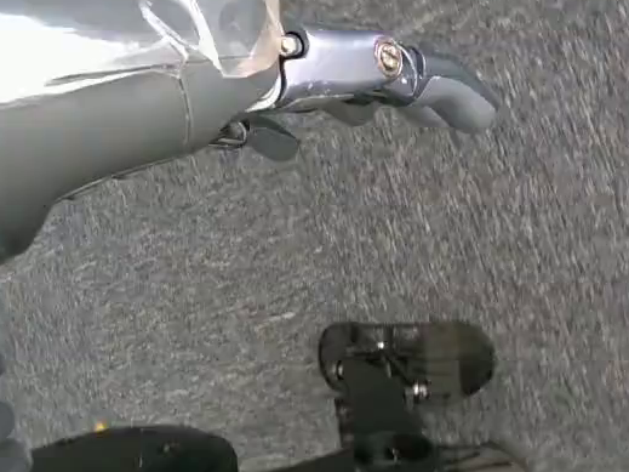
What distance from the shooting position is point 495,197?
0.475 m

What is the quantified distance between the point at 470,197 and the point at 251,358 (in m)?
0.299

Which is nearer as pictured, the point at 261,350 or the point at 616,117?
the point at 616,117

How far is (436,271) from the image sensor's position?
499 millimetres

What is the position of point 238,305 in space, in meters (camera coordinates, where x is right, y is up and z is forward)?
(-0.084, -0.078, 0.602)

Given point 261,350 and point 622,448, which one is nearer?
point 622,448

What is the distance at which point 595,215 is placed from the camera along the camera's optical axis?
43.6 centimetres

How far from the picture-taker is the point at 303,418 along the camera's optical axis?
1.857 ft

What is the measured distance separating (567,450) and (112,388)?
1.779 feet

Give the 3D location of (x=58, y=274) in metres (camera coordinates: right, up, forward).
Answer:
(-0.338, -0.052, 0.731)

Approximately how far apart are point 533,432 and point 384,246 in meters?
0.222

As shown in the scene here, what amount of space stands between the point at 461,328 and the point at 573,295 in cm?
10.4

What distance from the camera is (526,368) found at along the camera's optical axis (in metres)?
0.462

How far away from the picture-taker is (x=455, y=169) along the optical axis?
0.491 metres

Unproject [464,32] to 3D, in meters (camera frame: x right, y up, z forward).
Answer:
(0.142, 0.192, 0.488)

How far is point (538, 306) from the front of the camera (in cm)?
45.7

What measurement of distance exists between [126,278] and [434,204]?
399 millimetres

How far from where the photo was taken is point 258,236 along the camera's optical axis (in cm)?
58.9

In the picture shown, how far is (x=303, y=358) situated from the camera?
56.5 centimetres

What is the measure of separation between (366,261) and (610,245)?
0.740 ft
